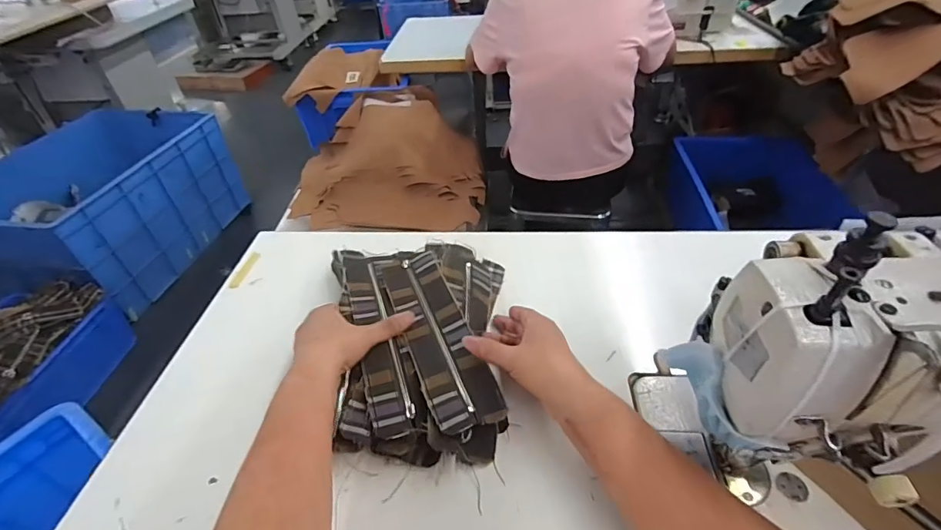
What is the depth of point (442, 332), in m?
0.47
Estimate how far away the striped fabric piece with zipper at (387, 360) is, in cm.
48.2
